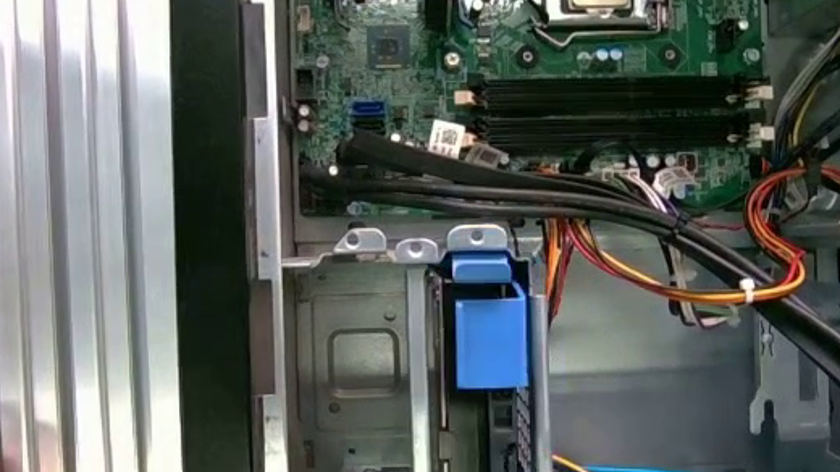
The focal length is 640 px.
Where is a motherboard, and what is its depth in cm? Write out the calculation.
Location: (520, 10)
Edges: (293, 29), (761, 29)
Span in pixels = 761 - 293 = 468 px
Actual span: about 24.5 cm
Depth = focal length * actual span / span in pixels = 640 * 24.5 / 468 = 33.5 cm
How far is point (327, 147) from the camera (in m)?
0.326
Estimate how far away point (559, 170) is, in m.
0.317
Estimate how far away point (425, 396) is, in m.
0.190
